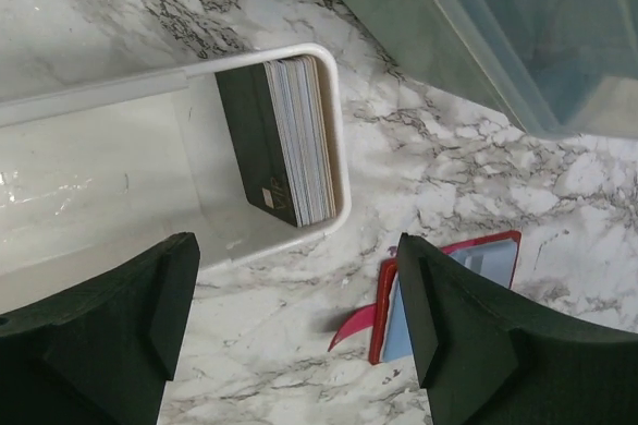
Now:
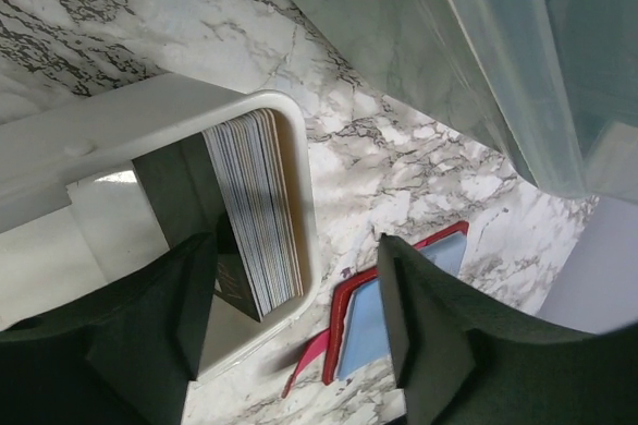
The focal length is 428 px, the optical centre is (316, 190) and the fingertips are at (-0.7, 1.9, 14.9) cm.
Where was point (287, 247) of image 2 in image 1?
[323, 170]
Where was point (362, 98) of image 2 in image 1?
[406, 92]
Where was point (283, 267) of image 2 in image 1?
[320, 187]
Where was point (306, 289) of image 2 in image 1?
[338, 212]
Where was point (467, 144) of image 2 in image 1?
[514, 152]
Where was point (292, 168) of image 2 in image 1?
[329, 105]
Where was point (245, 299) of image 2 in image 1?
[288, 206]
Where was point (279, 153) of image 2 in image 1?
[319, 91]
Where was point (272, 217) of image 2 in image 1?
[313, 142]
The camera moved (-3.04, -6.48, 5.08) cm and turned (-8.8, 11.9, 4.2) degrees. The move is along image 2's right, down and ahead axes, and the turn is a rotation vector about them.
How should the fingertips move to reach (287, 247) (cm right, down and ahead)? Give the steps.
Same point in image 1: (323, 170)
Lens distortion: small
With the camera's turn undone = (323, 170) rotated by (8.8, -11.9, -4.2) degrees = (228, 105)
Disparity in y = 105 − 247 = -142 px
Pixels from centre = 105 − 190 = -85 px
Depth = (focal length × move down − pixels from centre × move ahead) ÷ disparity = (428 × (-6.48) − (-85) × 5.08) ÷ (-142) = (-2773.44 − (-431.8)) ÷ (-142) = -2341.64 ÷ (-142) = 16.5 cm
Right of the camera = (x − centre x) × depth ÷ focal length = (287 − 316) × 16.5 ÷ 428 = -1.1 cm
Down from the camera = (y − centre y) × depth ÷ focal length = (247 − 190) × 16.5 ÷ 428 = 2.2 cm
Offset = (right, down, depth) − fingertips = (-1.1, 2.2, 16.5) − (-0.7, 1.9, 14.9) = (-0.4, 0.3, 1.6) cm
Between the fingers? maybe
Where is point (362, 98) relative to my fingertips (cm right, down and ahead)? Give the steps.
Same point in image 1: (406, 92)
Lens distortion: small
With the camera's turn undone = (406, 92) rotated by (8.8, -11.9, -4.2) degrees = (308, 19)
Disparity in y = 19 − 98 = -79 px
Pixels from centre = 19 − 190 = -171 px
Depth = (focal length × move down − pixels from centre × move ahead) ÷ disparity = (428 × (-6.48) − (-171) × 5.08) ÷ (-79) = (-2773.44 − (-868.68)) ÷ (-79) = -1904.76 ÷ (-79) = 24.1 cm
Right of the camera = (x − centre x) × depth ÷ focal length = (362 − 316) × 24.1 ÷ 428 = 2.6 cm
Down from the camera = (y − centre y) × depth ÷ focal length = (98 − 190) × 24.1 ÷ 428 = -5.2 cm
Offset = (right, down, depth) − fingertips = (2.6, -5.2, 24.1) − (-0.7, 1.9, 14.9) = (3.3, -7.1, 9.2) cm
Between the fingers? no
